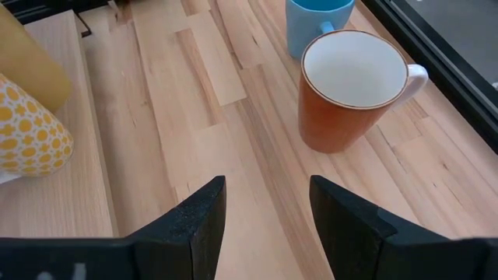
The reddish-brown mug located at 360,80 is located 16 cm from the end effector's fingertips.
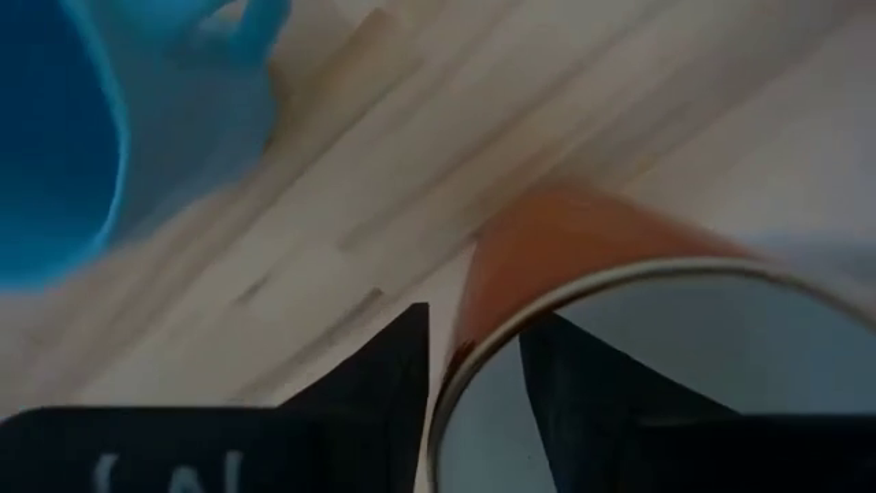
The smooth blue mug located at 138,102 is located 9 cm from the end effector's fingertips.
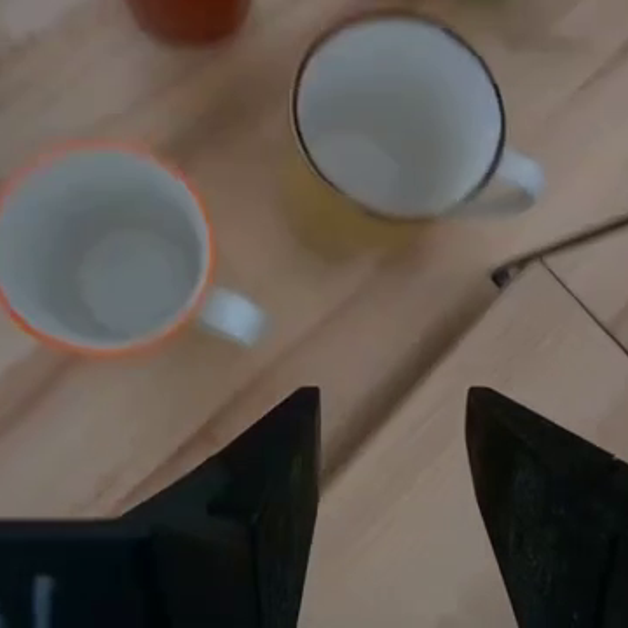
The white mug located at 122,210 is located 21 cm from the end effector's fingertips.
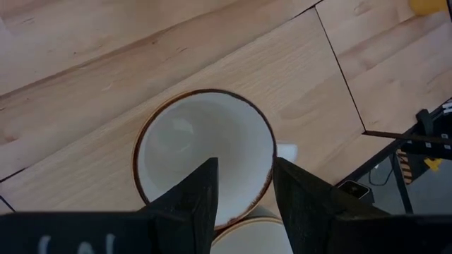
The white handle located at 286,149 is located 21 cm from the end effector's fingertips.
